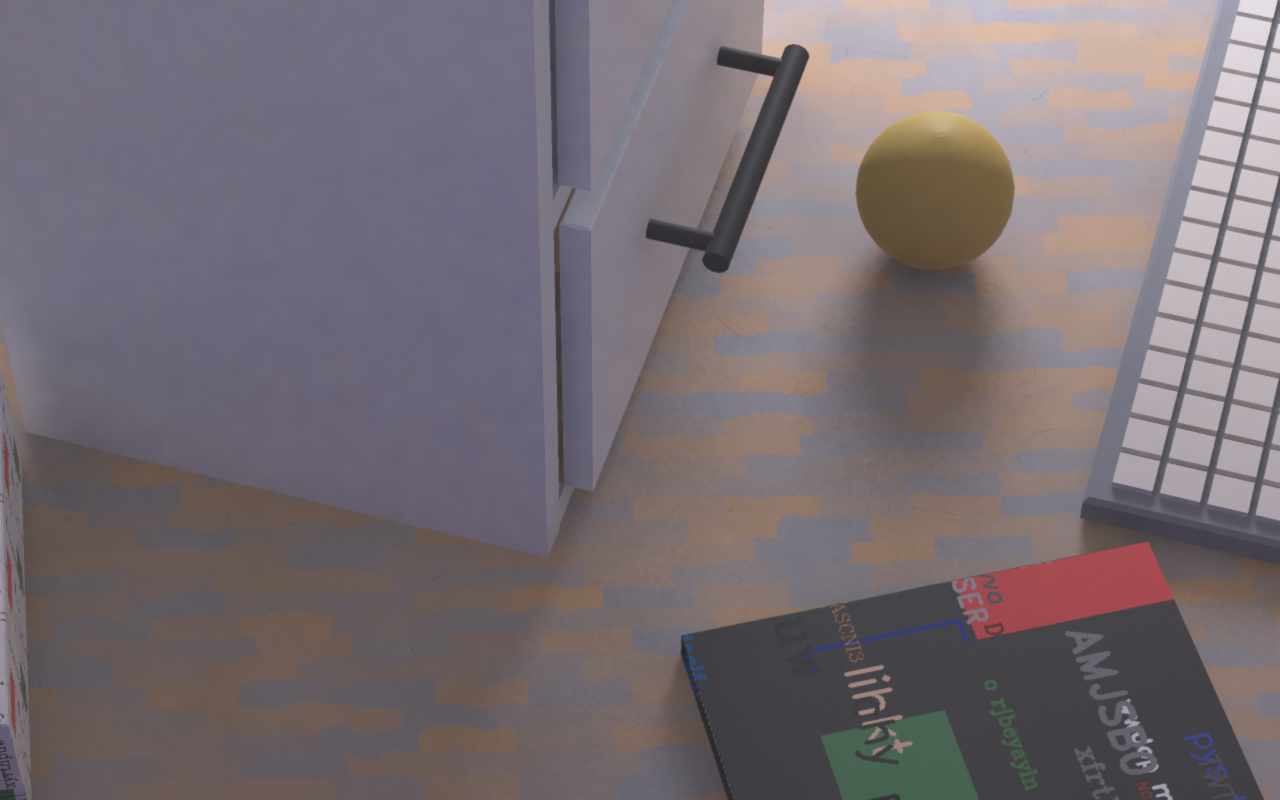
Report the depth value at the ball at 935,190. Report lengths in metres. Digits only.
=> 1.34
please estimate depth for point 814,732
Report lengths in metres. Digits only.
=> 1.21
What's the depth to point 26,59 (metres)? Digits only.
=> 1.15
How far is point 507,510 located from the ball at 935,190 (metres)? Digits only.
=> 0.23
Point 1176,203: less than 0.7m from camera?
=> no
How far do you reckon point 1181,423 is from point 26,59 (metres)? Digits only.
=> 0.48
